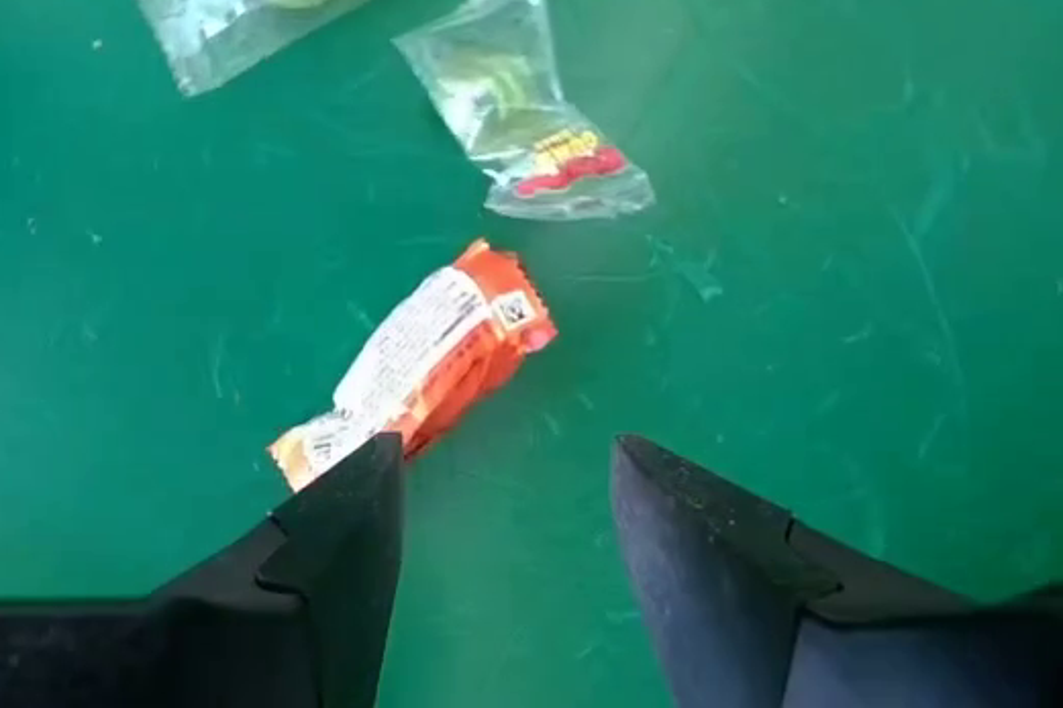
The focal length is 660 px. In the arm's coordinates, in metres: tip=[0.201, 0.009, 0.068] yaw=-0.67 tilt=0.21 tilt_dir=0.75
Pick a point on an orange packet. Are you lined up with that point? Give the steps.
Orange packet: at (456, 337)
Going straight down, the gripper lands at: (484, 389)
Offset right in the picture ≈ -0.008 m
Offset up in the picture ≈ 0.013 m
Picture right, in the arm's axes = (cos(yaw), sin(yaw)) = (cos(-0.67), sin(-0.67)) = (0.784, -0.621)
Picture up, in the arm's axes = (-sin(yaw), cos(yaw)) = (0.621, 0.784)
Move = offset right × picture right + offset up × picture up = -0.008 × (0.784, -0.621) + 0.013 × (0.621, 0.784) = (0.002, 0.015) m
Goal = tip + move = (0.201, 0.009) + (0.002, 0.015) = (0.203, 0.024) m
Length of the move = √(0.002² + 0.015²) = 0.015 m
Lined up (within 0.02 m)? 0.015 < 0.02, so yes
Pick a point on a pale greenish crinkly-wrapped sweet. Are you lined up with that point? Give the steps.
Pale greenish crinkly-wrapped sweet: at (225, 17)
Going straight down, the gripper lands at: (484, 389)
Offset right in the picture ≈ -0.064 m
Offset up in the picture ≈ 0.092 m
Picture right, in the arm's axes = (cos(yaw), sin(yaw)) = (cos(-0.67), sin(-0.67)) = (0.784, -0.621)
Picture up, in the arm's axes = (-sin(yaw), cos(yaw)) = (0.621, 0.784)
Move = offset right × picture right + offset up × picture up = -0.064 × (0.784, -0.621) + 0.092 × (0.621, 0.784) = (0.007, 0.112) m
Goal = tip + move = (0.201, 0.009) + (0.007, 0.112) = (0.208, 0.121) m
Length of the move = √(0.007² + 0.112²) = 0.112 m
Lined up (within 0.02 m)? 0.112 ≥ 0.02, so no
